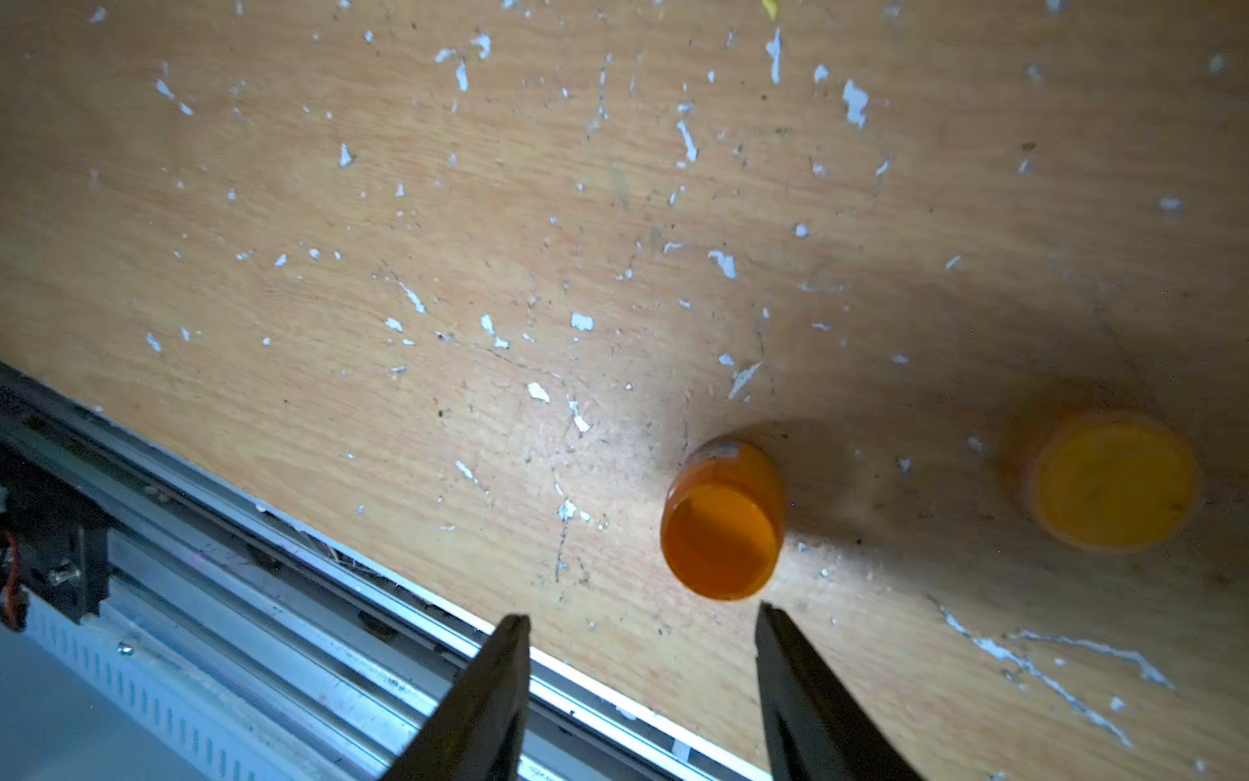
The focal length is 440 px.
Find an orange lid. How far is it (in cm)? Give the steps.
Position in the image: (1109, 488)
Edges: (1110, 411), (1110, 550)
Size in pixels = 550 − 411 = 139 px
True size ≈ 3.1 cm
Distance from the camera = focal length × true size ÷ size in pixels = 440 × 3.1 ÷ 139 = 9.8 cm
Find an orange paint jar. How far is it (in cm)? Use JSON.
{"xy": [721, 534], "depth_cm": 11.2}
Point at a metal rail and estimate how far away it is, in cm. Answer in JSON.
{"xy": [270, 574], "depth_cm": 22.8}
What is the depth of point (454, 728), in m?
0.07
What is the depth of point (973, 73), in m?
0.11
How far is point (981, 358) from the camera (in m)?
0.12
